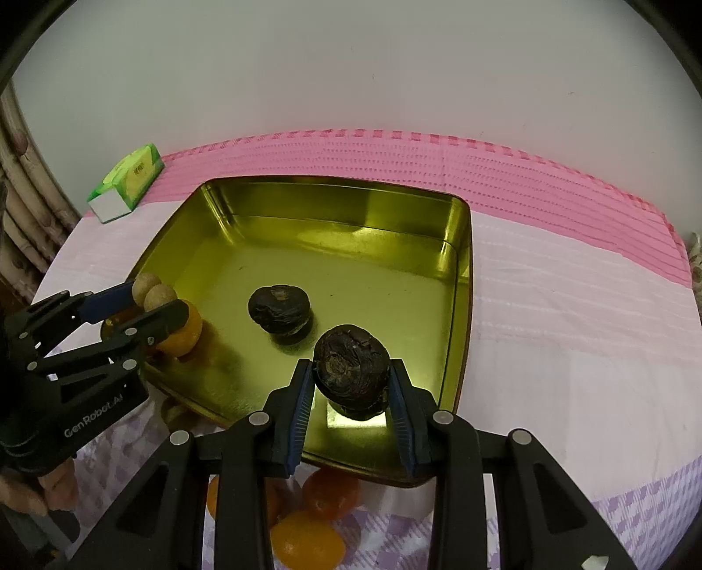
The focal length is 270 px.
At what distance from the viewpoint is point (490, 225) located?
21.7cm

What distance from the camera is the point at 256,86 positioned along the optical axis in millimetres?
290

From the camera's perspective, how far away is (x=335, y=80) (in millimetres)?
273

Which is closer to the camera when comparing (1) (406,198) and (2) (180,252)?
(1) (406,198)

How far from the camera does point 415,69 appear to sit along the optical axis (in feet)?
0.79

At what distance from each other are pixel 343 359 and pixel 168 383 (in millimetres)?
152

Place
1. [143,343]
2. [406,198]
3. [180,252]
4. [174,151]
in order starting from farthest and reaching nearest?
[174,151] → [180,252] → [406,198] → [143,343]

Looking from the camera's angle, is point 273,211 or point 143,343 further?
point 273,211

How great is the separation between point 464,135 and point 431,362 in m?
0.31

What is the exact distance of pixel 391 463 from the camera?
0.13 meters

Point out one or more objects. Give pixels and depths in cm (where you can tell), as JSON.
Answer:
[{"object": "green tissue box", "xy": [127, 182]}, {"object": "dark wrinkled fruit", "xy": [351, 366], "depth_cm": 10.7}, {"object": "gold metal tray", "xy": [461, 263]}]

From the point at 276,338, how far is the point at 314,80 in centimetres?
33.7

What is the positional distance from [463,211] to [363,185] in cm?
7.4

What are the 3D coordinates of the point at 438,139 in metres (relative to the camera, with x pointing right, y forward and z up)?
(0.120, 0.302, 0.212)

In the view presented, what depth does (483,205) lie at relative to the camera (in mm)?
233

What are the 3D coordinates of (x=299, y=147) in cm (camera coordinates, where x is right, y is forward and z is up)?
(-6.7, 32.0, 20.4)

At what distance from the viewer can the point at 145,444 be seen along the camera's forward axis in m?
0.14

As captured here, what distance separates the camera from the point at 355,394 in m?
0.10
